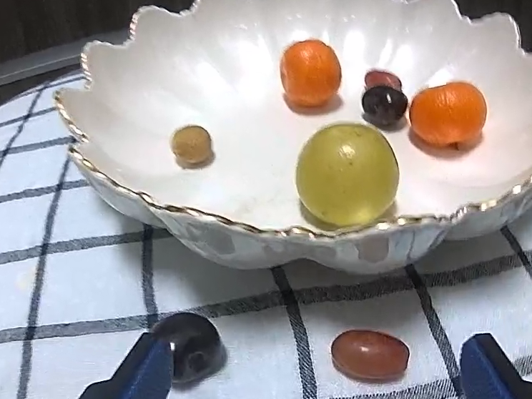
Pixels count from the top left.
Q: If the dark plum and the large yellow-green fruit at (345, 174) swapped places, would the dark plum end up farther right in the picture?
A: yes
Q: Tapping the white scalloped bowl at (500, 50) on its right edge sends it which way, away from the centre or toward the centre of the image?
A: toward the centre
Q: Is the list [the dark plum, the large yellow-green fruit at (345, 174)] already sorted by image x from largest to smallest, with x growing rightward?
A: no
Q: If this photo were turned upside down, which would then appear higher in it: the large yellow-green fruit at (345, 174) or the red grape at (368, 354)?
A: the red grape
